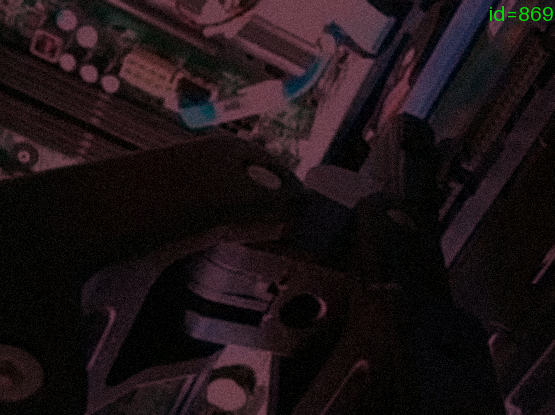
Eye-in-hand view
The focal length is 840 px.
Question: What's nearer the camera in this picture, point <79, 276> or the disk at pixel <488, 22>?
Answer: Point <79, 276>

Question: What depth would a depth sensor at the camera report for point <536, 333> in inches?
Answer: 5.3 in

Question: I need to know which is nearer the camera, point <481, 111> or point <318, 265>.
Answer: Point <318, 265>

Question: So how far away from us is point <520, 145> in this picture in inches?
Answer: 5.3 in

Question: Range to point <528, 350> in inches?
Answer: 5.3 in

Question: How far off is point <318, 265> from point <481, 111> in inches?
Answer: 1.9 in

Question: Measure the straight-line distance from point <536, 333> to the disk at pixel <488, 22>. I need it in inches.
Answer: 2.4 in

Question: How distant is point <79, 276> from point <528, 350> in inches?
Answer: 3.1 in

